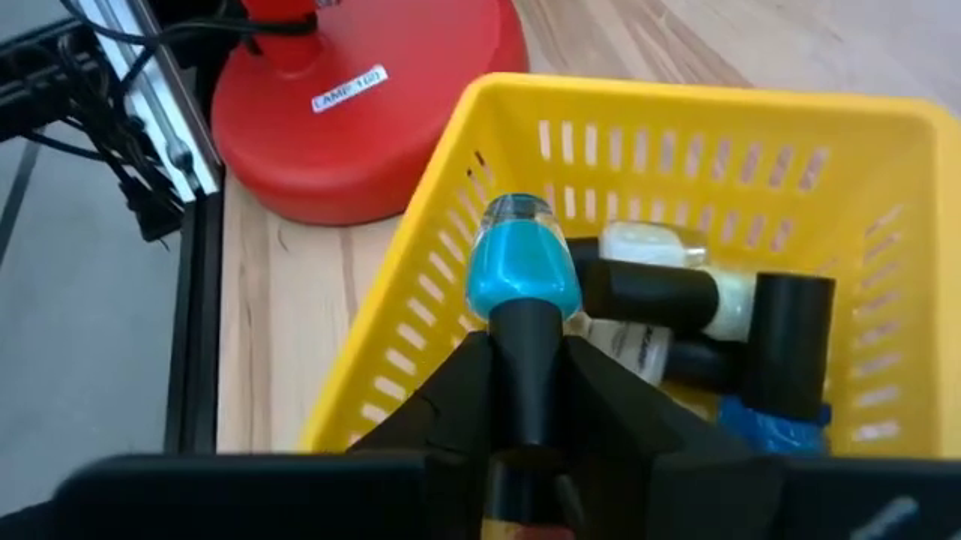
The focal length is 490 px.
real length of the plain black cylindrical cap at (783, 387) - 3 cm
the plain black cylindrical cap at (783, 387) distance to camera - 10 cm
